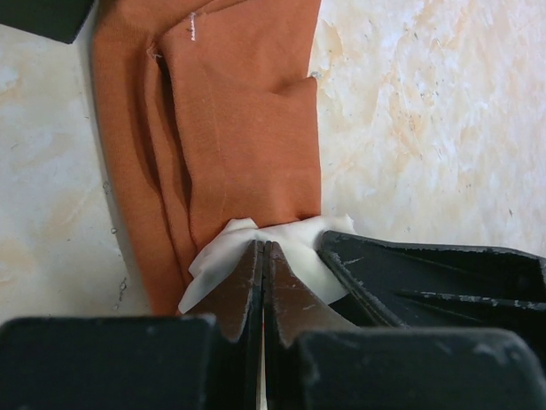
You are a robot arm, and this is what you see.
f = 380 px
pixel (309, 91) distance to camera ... 0.167 metres
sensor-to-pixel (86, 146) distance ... 0.127 metres
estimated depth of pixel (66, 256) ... 0.122 metres
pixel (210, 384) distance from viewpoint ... 0.035 metres
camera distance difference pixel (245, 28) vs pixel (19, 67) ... 0.038 metres
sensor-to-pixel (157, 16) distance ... 0.135 metres
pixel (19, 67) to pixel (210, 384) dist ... 0.125 metres
